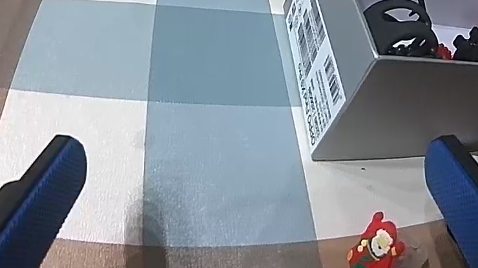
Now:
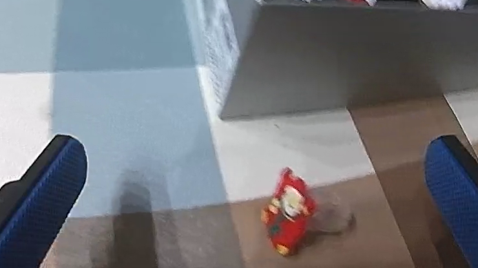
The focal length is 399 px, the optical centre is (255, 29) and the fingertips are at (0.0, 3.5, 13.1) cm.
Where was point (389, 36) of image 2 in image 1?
[474, 90]
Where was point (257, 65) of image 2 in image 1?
[359, 112]
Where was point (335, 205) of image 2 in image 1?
[414, 248]
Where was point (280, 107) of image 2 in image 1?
[370, 152]
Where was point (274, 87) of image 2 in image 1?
[369, 133]
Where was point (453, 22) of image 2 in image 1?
out of view
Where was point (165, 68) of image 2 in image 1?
[259, 106]
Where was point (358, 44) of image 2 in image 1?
[447, 97]
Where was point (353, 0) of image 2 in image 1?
[444, 53]
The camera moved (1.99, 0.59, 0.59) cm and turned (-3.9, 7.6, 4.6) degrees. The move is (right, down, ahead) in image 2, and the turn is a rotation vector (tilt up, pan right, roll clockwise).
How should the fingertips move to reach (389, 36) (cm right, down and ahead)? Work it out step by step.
In image 1: (474, 90)
Lens distortion: too large to triangulate
Depth ≈ 14.0 cm
Right of the camera ≈ 4.9 cm
Down from the camera ≈ 0.3 cm
From the fingertips = (right, down, depth) - fingertips = (4.9, 0.3, 14.0) - (0.0, 3.5, 13.1) = (4.9, -3.2, 0.9) cm
Would the fingertips close on that exact spot? no
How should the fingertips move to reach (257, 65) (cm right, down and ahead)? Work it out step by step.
In image 1: (359, 112)
Lens distortion: too large to triangulate
Depth ≈ 13.3 cm
Right of the camera = (x - centre x) × depth / focal length = (257 - 255) × 13.3 / 399 = 0.1 cm
Down from the camera = (y - centre y) × depth / focal length = (65 - 29) × 13.3 / 399 = 1.2 cm
From the fingertips = (right, down, depth) - fingertips = (0.1, 1.2, 13.3) - (0.0, 3.5, 13.1) = (0.1, -2.3, 0.2) cm
Would the fingertips close on that exact spot? no
